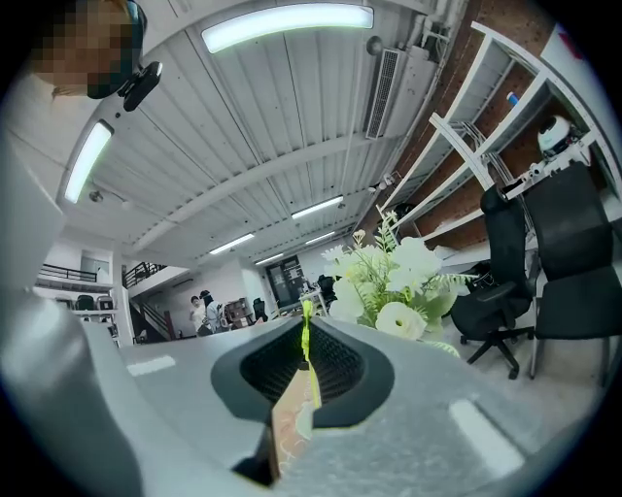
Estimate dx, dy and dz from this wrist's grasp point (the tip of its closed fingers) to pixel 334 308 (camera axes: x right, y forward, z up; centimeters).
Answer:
(4.3, 8.2, -3.2)

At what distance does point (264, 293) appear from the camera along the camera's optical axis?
5265 millimetres

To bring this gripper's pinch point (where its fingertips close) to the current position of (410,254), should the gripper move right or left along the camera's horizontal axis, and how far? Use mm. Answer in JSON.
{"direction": "right", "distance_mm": 111}

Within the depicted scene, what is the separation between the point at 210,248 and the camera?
378.4 centimetres

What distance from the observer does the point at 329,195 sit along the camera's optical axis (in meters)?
3.62

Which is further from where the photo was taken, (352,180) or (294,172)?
(352,180)

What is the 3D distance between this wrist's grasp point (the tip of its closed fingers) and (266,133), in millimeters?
2135

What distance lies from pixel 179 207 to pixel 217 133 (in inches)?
59.52

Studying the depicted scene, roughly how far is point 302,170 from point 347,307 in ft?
8.83

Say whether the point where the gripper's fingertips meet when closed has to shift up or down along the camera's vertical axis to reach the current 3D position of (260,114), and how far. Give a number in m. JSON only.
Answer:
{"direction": "up", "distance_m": 1.545}

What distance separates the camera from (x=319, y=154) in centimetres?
199.1

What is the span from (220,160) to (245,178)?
0.44 metres

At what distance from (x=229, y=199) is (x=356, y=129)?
2.45 m

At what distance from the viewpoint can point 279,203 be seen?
10.370ft

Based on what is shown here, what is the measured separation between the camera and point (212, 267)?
4.78 metres

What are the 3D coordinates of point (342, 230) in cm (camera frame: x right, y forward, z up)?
(122.6, 512.8, 52.7)

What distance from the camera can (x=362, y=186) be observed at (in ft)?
12.15

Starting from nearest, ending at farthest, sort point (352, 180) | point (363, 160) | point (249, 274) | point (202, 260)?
point (363, 160)
point (352, 180)
point (202, 260)
point (249, 274)

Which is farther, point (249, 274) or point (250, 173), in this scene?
point (249, 274)

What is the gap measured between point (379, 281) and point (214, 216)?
3291mm

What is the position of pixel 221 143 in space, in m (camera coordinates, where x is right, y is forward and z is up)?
(-1.066, 1.432, 1.255)

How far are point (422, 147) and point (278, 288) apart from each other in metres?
5.31

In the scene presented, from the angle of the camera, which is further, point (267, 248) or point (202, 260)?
point (267, 248)

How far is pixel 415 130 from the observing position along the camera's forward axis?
166.0 cm

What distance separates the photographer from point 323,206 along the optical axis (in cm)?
314.3

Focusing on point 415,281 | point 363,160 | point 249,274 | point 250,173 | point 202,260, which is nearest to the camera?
point 415,281

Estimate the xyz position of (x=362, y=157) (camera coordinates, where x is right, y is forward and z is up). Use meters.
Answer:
(1.097, 2.587, 1.755)
